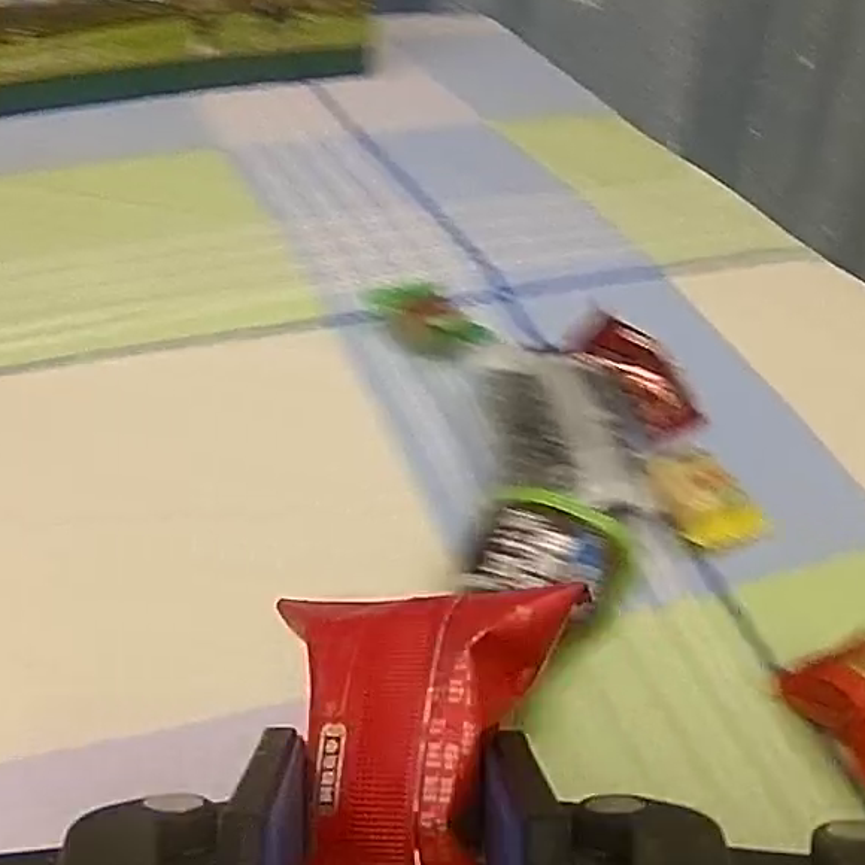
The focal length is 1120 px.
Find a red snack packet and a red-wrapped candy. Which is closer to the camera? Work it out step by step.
Red snack packet: at (415, 682), depth ≈ 15.1 cm
Red-wrapped candy: at (615, 345), depth ≈ 36.9 cm
Comparison: 15.1 < 36.9
Answer: red snack packet
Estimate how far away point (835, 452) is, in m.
0.37
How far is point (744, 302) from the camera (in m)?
0.45
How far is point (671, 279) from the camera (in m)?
0.45
